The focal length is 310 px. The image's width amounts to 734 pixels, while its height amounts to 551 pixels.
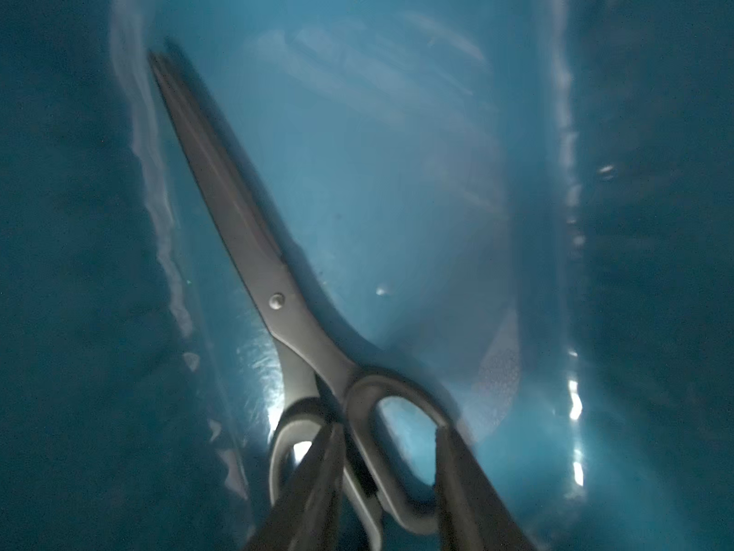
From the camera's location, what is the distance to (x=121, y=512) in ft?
0.29

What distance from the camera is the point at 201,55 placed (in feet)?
0.33

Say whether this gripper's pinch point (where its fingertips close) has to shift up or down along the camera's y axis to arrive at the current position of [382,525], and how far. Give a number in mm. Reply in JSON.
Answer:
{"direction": "down", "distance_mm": 40}

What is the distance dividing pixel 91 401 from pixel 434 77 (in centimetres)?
13.4

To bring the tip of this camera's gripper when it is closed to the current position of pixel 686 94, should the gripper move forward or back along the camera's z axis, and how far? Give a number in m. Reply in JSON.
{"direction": "back", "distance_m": 0.026}

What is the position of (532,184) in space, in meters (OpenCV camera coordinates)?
(0.060, -0.031, 0.107)

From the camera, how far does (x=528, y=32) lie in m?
0.10

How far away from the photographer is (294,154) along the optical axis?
0.11 meters

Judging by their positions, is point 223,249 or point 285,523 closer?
point 285,523

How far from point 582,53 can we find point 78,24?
0.480 feet

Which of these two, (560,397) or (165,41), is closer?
(165,41)

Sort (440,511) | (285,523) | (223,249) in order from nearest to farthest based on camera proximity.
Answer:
1. (285,523)
2. (440,511)
3. (223,249)

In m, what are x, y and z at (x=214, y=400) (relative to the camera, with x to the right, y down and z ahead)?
(-0.056, 0.043, 0.118)

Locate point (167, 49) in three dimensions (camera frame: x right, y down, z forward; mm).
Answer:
(-61, -65, 98)

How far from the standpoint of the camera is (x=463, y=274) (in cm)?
11.3

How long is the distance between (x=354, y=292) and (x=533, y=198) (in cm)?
7.3

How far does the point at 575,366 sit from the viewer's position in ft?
0.38

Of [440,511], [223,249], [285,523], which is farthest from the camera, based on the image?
[223,249]

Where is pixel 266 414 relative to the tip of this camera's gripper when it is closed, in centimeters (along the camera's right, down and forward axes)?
(-4.3, -0.1, 2.2)

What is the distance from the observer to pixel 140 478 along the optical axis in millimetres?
94

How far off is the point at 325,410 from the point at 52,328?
78 millimetres

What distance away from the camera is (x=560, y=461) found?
0.12m

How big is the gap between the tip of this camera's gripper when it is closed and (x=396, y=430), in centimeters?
2.7

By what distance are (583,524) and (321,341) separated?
120 mm

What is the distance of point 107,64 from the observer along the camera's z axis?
0.09 m

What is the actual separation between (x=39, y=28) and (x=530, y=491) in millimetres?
207

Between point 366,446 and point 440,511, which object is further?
point 366,446
